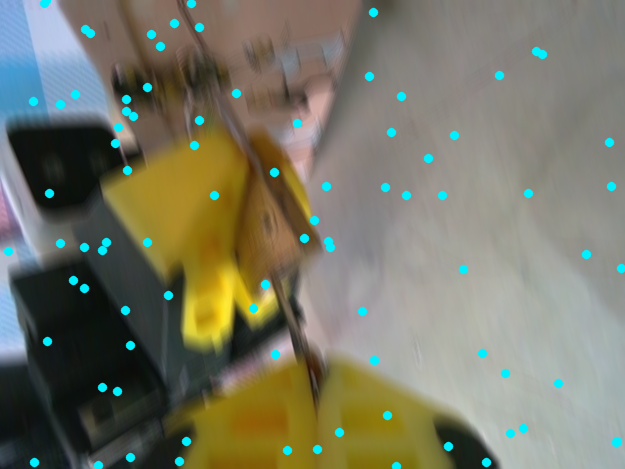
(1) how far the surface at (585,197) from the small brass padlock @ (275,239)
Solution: That's roughly 0.072 meters.
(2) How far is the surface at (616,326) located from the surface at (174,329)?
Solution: Close to 0.106 meters.
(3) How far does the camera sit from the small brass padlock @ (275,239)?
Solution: Maybe 0.101 meters.
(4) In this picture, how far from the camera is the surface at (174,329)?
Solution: 0.105 meters, roughly.
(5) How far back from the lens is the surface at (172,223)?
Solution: It's roughly 0.097 meters from the lens.
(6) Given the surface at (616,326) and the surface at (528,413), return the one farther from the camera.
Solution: My answer is the surface at (528,413).
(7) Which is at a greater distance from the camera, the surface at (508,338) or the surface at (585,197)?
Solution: Probably the surface at (508,338).
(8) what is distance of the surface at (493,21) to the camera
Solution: I'd estimate 0.097 meters.
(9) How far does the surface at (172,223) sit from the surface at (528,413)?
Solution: Best guess: 0.113 meters.
